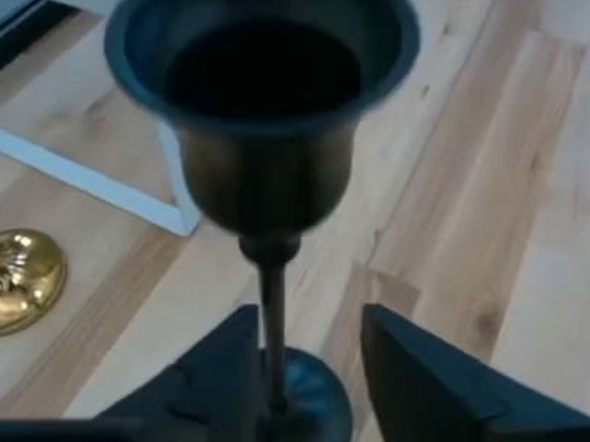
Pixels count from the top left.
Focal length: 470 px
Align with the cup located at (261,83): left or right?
left
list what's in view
dark goblet-shaped object, shiny gold round item, white frame-like strips, wooden surface, dark gripper fingers
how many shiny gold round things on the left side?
one
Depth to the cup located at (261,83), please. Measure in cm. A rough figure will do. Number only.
7
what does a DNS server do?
It translates domain names into IP addresses so computers can find each other.
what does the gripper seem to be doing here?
It looks like it's reaching for or handling the dark goblet-shaped object by its stem.
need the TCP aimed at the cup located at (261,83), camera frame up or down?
up
